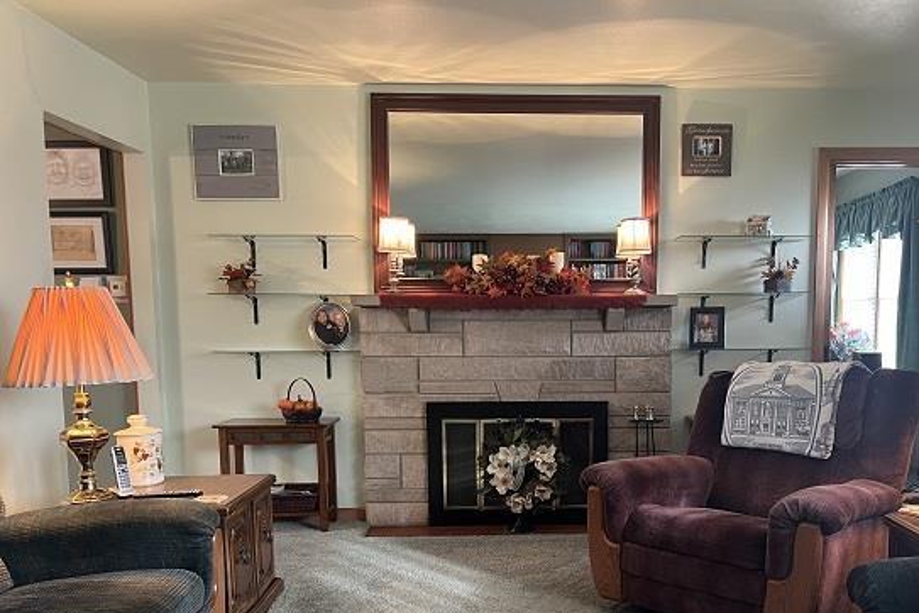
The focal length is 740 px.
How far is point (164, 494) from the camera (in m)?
2.59
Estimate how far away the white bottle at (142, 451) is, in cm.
268.2
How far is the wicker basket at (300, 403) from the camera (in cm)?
407.0
